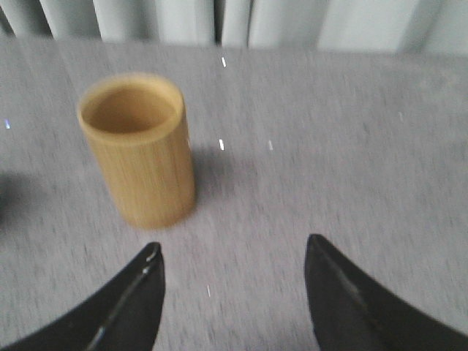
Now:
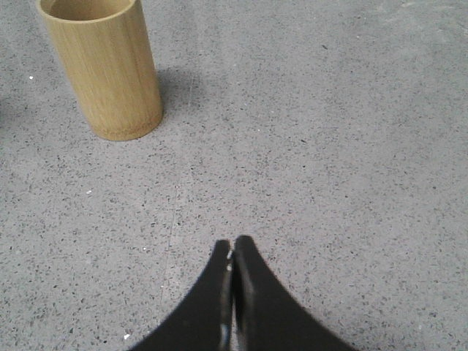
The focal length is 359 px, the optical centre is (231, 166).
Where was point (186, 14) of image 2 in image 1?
[223, 84]
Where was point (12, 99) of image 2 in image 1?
[44, 176]
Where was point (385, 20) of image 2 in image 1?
[430, 98]
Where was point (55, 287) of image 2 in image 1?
out of view
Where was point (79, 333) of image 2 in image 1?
out of view
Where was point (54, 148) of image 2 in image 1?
[82, 238]
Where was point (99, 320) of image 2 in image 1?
out of view
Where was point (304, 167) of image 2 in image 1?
hidden
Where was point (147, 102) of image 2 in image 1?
[181, 196]
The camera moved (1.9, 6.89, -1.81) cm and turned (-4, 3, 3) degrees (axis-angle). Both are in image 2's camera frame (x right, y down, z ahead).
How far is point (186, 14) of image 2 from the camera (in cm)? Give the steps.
In image 1: (223, 84)
Lens distortion: small
Without the rotation = (223, 84) rotated by (4, -3, -3) degrees = (199, 58)
Disparity in y = 58 - 14 = 44 px
Pixels from centre = 58 - 166 = -108 px
Depth = (focal length * move down - pixels from centre * move ahead) / disparity = (359 * 6.89 - (-108) * (-1.81)) / 44 = (2473.51 - 195.48) / 44 = 2278.03 / 44 = 51.8 cm
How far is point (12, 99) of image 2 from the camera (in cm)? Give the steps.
In image 1: (44, 176)
Lens distortion: small
Without the rotation = (44, 176) rotated by (4, -3, -3) degrees = (20, 161)
Disparity in y = 161 - 99 = 62 px
Pixels from centre = 161 - 166 = -5 px
Depth = (focal length * move down - pixels from centre * move ahead) / disparity = (359 * 6.89 - (-5) * (-1.81)) / 62 = (2473.51 - 9.05) / 62 = 2464.46 / 62 = 39.7 cm
